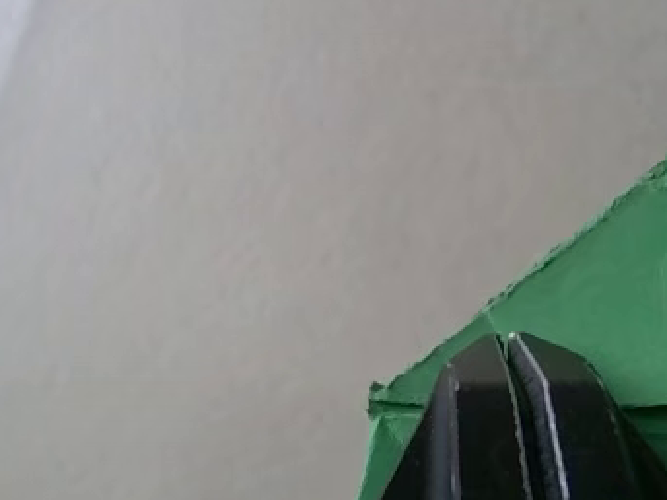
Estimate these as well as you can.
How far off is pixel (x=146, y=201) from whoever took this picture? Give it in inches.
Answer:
Pixel (x=146, y=201) sits about 5.8 in away.
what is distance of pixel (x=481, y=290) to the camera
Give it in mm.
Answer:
110 mm.
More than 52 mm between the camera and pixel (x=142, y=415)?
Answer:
Yep.
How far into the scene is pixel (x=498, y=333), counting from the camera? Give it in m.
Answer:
Roughly 0.105 m.
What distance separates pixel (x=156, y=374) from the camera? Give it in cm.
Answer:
It's roughly 12.6 cm from the lens.
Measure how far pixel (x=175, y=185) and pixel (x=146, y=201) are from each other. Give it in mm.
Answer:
Around 6 mm, point to point.
